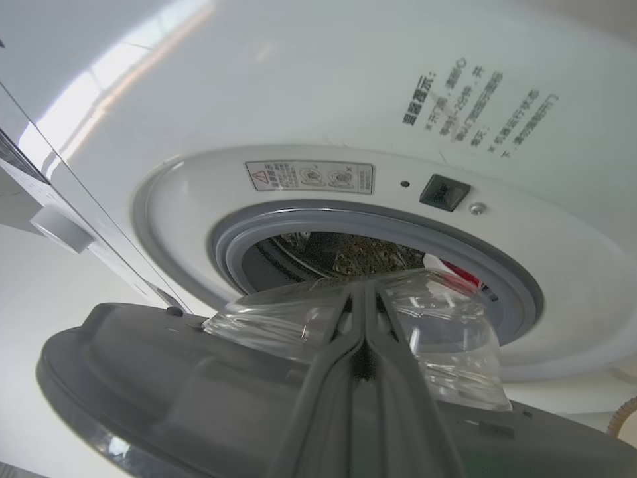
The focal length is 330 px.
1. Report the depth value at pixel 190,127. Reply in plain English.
18.5 centimeters or so.
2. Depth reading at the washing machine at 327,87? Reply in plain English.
It's roughly 13.7 centimeters from the lens.
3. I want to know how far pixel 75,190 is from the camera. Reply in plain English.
Depth: 28.6 centimeters.
